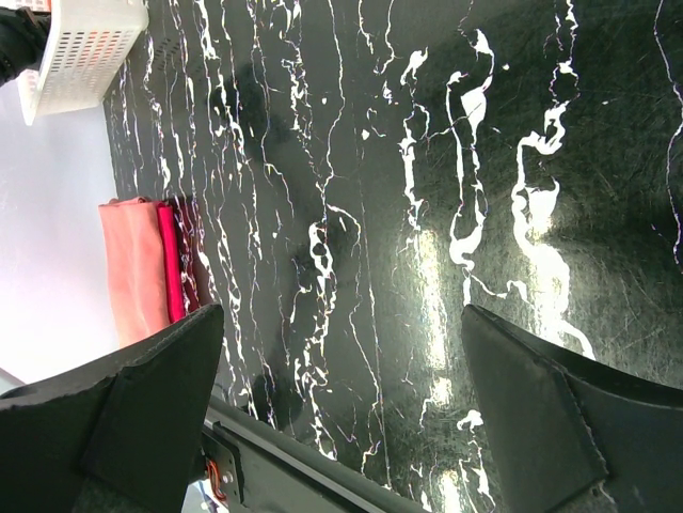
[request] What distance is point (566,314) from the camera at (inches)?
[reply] Roughly 7.8 inches
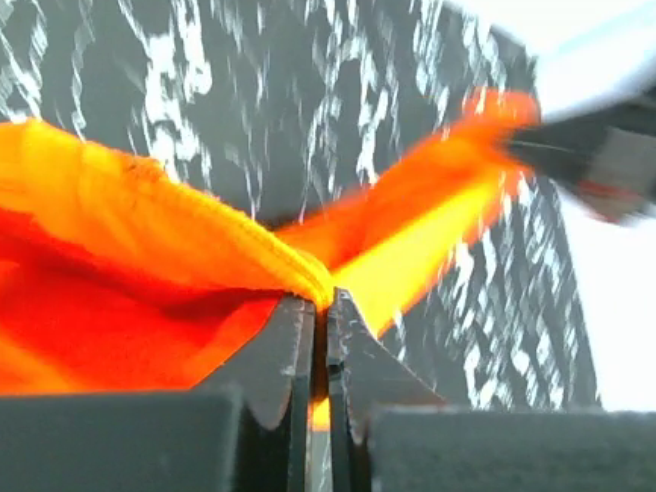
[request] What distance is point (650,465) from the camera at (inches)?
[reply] Roughly 1.3 inches
